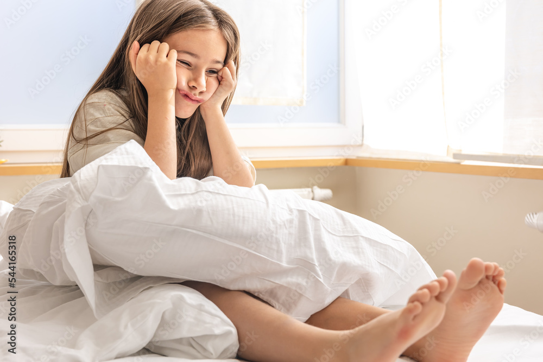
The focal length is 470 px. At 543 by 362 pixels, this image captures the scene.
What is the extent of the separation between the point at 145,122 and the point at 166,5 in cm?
29

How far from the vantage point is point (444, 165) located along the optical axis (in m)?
1.52

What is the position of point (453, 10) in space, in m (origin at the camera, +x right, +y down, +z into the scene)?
(0.55, -0.52, 1.44)

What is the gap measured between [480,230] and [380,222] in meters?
0.51

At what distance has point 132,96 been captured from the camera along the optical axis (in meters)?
1.13

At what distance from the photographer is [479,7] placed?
53.2 inches

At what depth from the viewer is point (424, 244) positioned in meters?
1.65

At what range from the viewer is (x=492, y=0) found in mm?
1319

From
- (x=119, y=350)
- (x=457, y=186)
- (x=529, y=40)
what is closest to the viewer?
(x=119, y=350)

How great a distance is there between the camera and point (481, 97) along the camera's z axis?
53.5 inches

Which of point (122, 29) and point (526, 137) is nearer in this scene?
point (526, 137)

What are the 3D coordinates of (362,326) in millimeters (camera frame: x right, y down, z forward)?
(110, 177, 571)

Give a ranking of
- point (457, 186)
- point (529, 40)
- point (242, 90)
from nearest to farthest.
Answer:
point (529, 40) → point (457, 186) → point (242, 90)

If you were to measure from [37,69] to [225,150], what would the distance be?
85 centimetres

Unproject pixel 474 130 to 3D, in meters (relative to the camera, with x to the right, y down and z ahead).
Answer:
(0.60, -0.15, 1.40)

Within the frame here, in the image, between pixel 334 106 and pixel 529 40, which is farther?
pixel 334 106

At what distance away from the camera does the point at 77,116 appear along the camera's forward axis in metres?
1.05

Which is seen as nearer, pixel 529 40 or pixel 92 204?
pixel 92 204

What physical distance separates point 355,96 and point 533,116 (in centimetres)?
92

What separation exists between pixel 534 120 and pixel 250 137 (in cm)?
101

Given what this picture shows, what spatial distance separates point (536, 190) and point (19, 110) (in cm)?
161

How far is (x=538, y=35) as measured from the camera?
1212 millimetres

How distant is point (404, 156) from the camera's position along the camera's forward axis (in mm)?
1752
